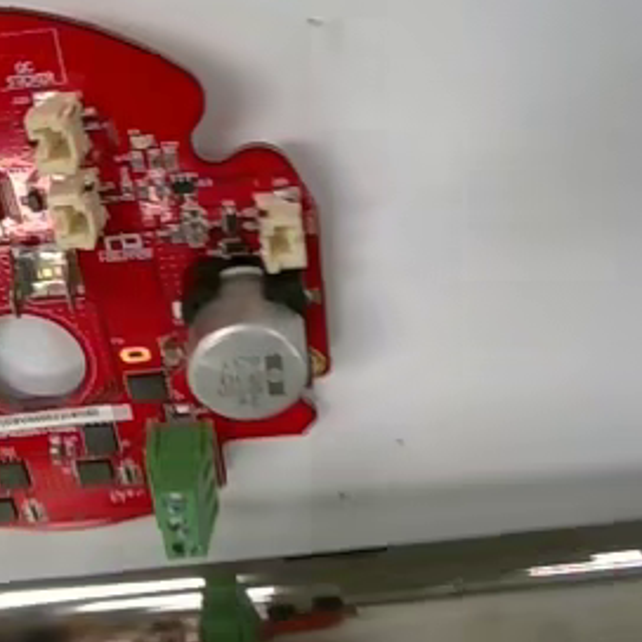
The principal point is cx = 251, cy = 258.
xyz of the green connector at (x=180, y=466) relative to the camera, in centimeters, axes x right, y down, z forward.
(-1.1, 3.2, 14.2)

